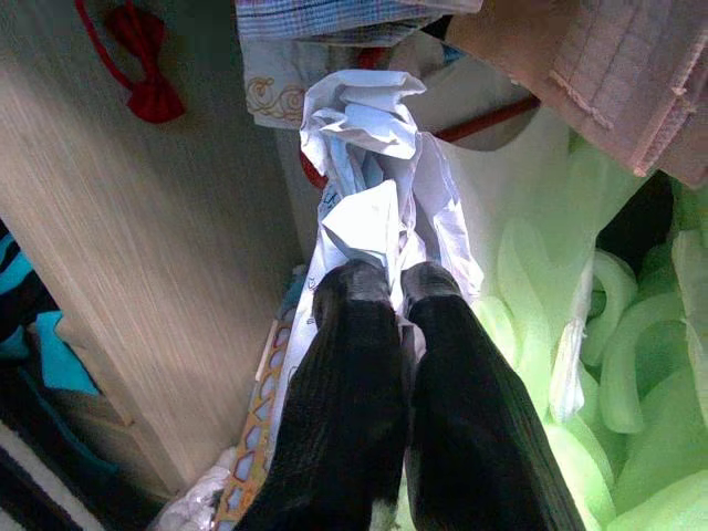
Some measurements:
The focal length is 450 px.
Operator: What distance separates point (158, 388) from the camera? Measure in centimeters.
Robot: about 48.2cm
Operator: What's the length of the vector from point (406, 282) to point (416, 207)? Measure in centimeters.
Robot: about 2.6cm
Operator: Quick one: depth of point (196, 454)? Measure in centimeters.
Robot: about 55.3cm
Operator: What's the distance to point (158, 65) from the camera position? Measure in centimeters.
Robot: about 41.9cm
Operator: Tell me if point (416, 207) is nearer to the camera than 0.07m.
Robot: nope
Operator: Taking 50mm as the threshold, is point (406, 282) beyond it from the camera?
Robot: yep
